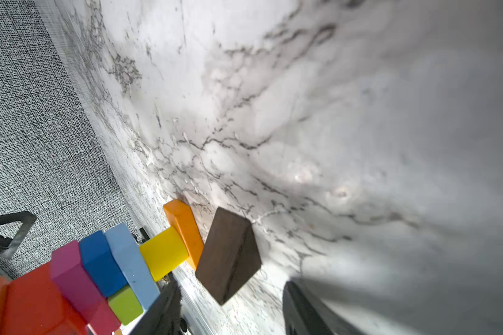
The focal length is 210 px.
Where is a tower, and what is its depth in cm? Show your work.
Location: (100, 270)
Opposite edges: (79, 241), (114, 331)
Size in pixels = sqrt((114 - 79)^2 + (331 - 241)^2) = 97 px
Physical size: about 6.5 cm
Distance = focal length * physical size / size in pixels = 210 * 6.5 / 97 = 14.1 cm
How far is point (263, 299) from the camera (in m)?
0.13
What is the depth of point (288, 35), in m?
0.05
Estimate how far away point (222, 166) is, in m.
0.10
